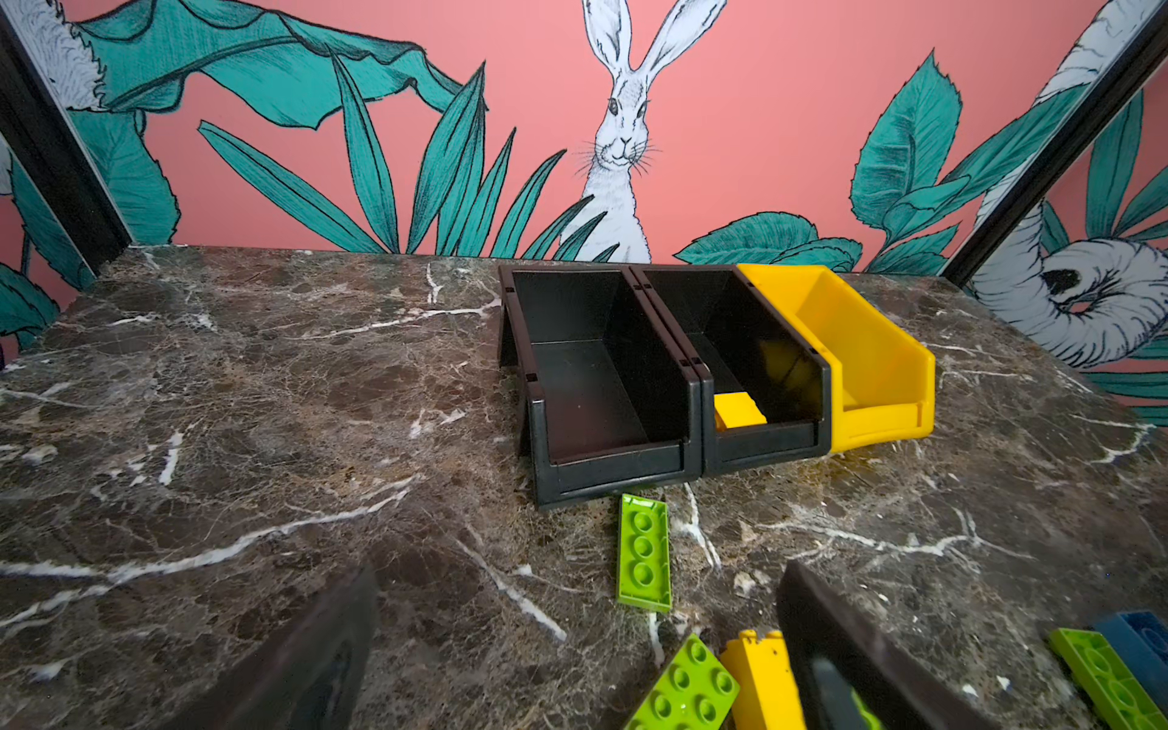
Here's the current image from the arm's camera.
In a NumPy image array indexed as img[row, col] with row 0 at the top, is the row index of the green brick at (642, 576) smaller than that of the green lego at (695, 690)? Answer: yes
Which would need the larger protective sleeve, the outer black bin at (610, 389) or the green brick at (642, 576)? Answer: the outer black bin
